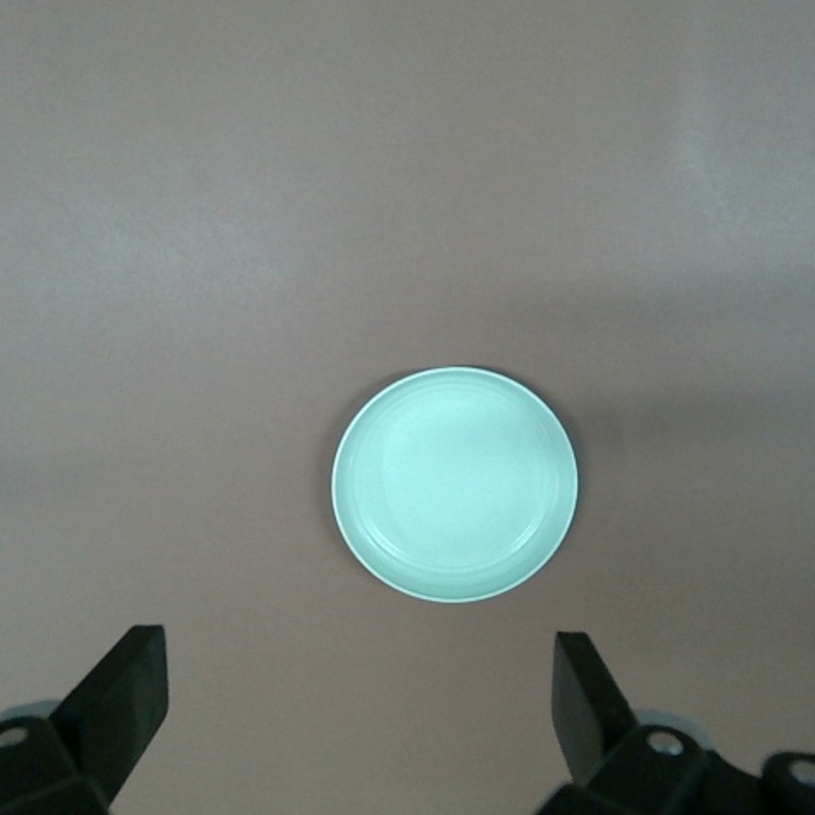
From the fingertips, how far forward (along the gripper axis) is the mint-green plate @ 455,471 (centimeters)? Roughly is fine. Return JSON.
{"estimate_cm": 39}
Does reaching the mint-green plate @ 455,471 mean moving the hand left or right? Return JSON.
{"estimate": "right"}
